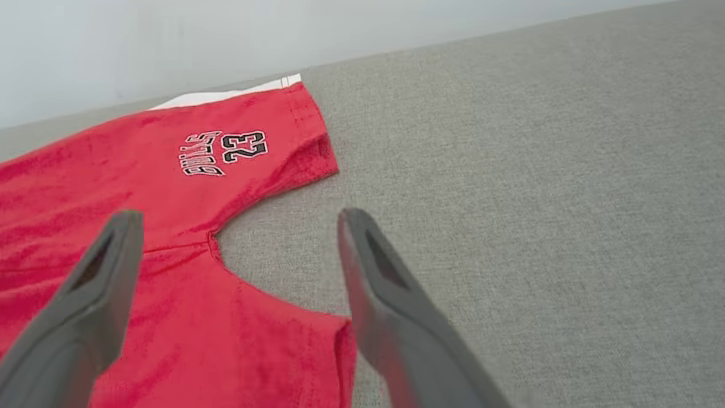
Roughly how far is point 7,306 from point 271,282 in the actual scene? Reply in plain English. Measured point to point, point 7,306 and point 271,282 are 14.4 cm apart.
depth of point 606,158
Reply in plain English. From the viewpoint of this photo, point 606,158 is 29.1 cm away.
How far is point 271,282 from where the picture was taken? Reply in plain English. The distance between the lens and point 271,282 is 24.6 cm.
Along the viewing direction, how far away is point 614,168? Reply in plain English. By my estimate, point 614,168 is 28.5 cm from the camera.
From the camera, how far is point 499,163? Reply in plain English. The camera is separated from point 499,163 by 29.4 cm.
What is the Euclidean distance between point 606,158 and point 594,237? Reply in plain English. Point 606,158 and point 594,237 sit about 5.9 cm from each other.
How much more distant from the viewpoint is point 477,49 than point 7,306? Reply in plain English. The distance from the camera to point 477,49 exceeds that to point 7,306 by 18.0 cm.
